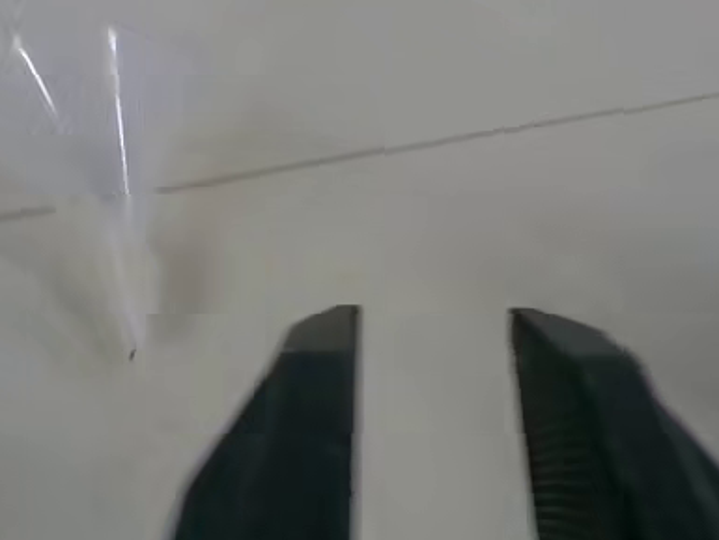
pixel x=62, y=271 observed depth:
0.179 metres
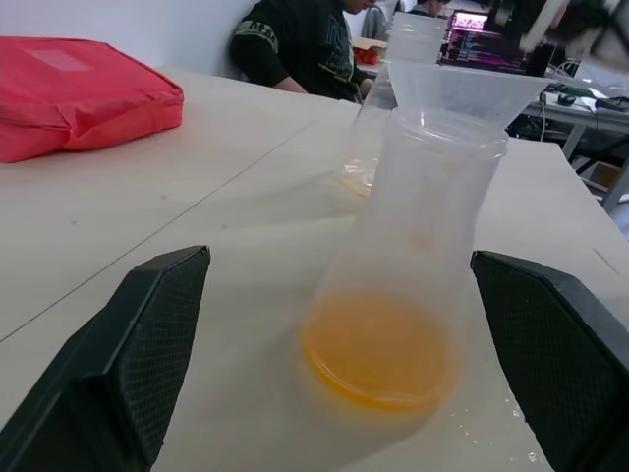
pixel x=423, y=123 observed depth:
0.134 metres
